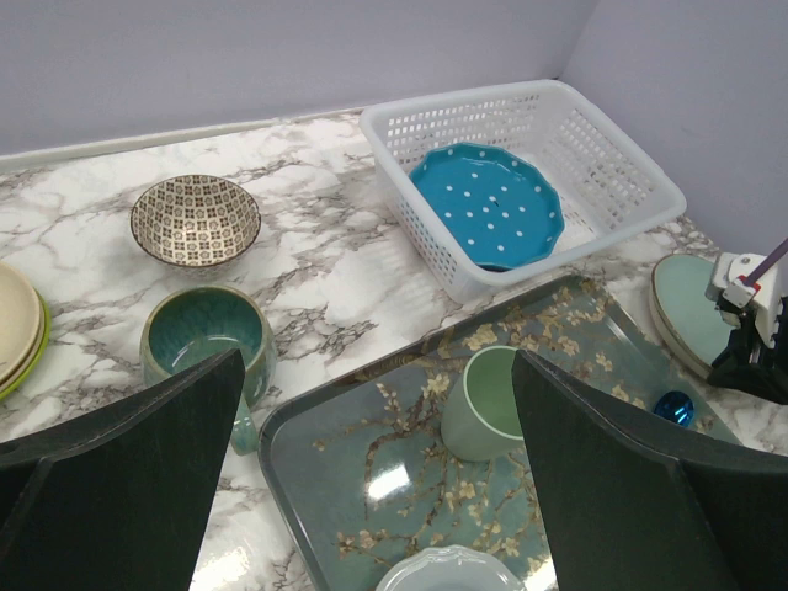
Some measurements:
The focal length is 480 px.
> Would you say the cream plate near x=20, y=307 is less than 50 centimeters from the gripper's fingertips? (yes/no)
yes
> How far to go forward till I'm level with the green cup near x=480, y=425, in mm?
About 77 millimeters, forward only.
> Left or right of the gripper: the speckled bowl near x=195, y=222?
Pretty sure it's left.
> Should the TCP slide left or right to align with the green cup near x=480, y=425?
Pretty sure it's right.
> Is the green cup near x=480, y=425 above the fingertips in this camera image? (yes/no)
No.
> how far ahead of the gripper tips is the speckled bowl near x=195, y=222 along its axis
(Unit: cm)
About 30.6 centimeters along the axis.
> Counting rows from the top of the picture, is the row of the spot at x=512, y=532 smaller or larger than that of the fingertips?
The row number is larger for the spot at x=512, y=532.
